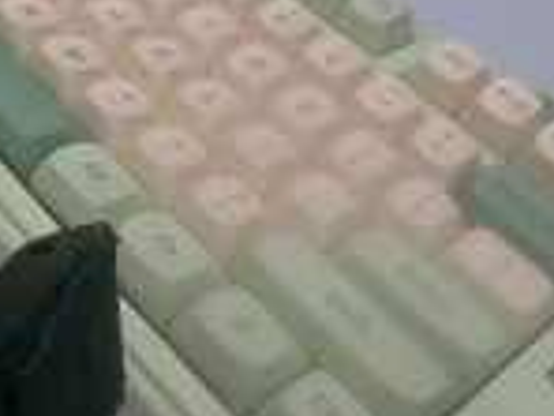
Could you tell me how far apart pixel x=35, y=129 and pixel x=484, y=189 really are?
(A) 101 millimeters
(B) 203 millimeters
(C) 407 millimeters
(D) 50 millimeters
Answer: (A) 101 millimeters
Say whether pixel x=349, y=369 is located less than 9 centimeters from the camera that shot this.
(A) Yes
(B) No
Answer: (B) No
